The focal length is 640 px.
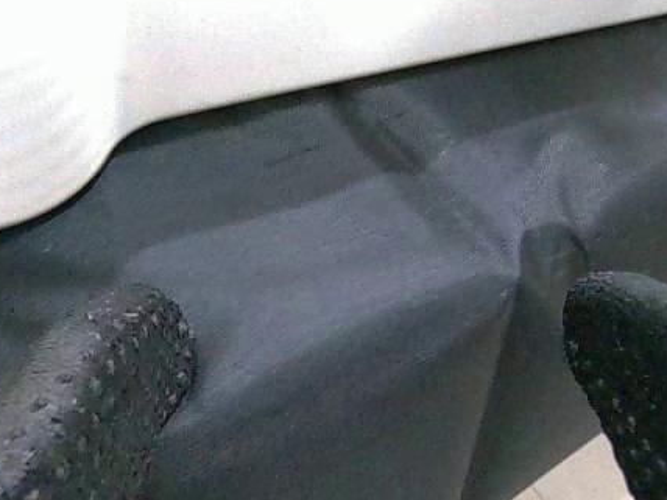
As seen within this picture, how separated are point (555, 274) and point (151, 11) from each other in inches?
4.39

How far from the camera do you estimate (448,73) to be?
195mm

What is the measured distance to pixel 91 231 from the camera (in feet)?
0.426

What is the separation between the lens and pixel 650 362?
7.9 cm

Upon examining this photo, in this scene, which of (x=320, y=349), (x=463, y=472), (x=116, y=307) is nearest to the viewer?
(x=116, y=307)

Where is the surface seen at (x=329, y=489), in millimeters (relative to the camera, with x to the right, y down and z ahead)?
(-1, 49, 130)

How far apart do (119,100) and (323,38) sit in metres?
0.057

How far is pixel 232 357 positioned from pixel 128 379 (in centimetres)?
3.7

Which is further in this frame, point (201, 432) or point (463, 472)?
point (463, 472)

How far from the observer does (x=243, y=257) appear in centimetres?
13.4

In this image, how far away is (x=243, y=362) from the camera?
0.113 meters

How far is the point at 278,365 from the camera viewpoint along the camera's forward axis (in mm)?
114

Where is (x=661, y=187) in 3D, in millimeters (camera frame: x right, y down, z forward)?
(97, -18, 186)

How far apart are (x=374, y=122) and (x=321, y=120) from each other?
15 millimetres

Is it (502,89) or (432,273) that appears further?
(502,89)

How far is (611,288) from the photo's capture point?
90mm

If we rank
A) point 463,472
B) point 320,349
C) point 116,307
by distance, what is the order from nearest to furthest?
point 116,307
point 320,349
point 463,472

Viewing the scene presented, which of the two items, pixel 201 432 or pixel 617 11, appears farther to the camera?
pixel 617 11

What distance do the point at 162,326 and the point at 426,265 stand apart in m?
0.071

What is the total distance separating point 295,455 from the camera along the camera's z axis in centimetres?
11.8

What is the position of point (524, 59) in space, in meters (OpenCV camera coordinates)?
(0.063, -0.062, 0.208)

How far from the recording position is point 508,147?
18.0cm

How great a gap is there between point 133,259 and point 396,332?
55 millimetres
